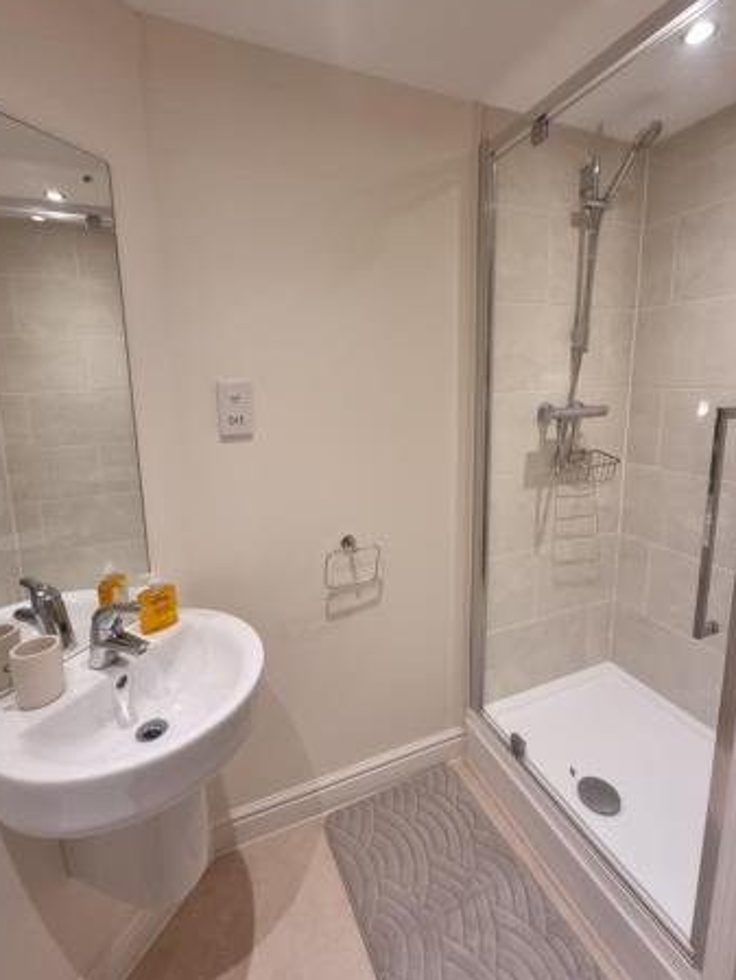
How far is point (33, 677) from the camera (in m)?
0.873
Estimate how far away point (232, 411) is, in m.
1.223
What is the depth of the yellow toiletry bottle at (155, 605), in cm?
112.0
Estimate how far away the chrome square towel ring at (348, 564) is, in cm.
144.5
